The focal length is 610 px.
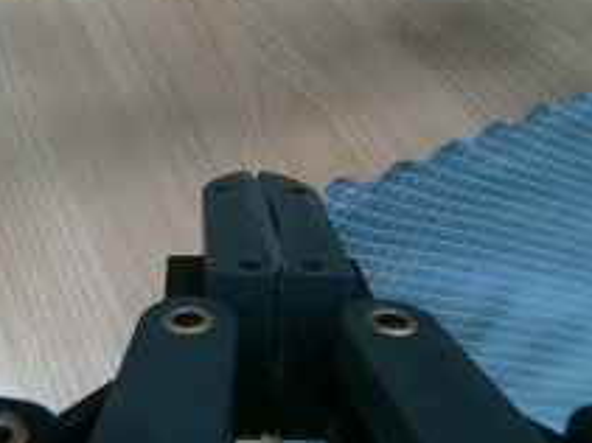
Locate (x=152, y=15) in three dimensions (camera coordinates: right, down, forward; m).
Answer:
(-0.051, -0.074, 0.211)

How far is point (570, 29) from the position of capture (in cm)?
24.2

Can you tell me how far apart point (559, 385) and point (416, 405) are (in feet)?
0.343

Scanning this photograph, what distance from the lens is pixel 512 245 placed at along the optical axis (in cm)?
17.6

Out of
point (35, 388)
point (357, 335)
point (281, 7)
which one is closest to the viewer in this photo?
point (357, 335)

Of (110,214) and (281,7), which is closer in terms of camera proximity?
(110,214)

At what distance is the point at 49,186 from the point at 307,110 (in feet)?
0.275

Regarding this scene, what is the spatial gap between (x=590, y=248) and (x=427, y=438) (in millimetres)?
143

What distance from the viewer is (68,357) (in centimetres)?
14.0

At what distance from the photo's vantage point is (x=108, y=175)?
17.0 cm

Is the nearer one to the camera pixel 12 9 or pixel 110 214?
pixel 110 214

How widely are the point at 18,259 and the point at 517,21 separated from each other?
19.8cm

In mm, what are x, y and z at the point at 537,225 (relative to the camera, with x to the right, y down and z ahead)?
(66, 1, 180)

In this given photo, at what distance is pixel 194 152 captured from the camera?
0.180m

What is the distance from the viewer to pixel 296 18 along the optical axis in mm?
222

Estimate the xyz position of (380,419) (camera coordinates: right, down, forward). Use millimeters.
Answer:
(8, 20, 65)

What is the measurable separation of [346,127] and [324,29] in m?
0.047

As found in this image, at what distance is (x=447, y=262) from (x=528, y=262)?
0.023m

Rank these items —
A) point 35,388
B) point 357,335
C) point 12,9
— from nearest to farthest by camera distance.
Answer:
point 357,335, point 35,388, point 12,9

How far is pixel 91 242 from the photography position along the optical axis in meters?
0.158

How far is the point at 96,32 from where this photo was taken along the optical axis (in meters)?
0.202

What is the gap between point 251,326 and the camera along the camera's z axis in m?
0.079

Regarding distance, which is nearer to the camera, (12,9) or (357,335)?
(357,335)
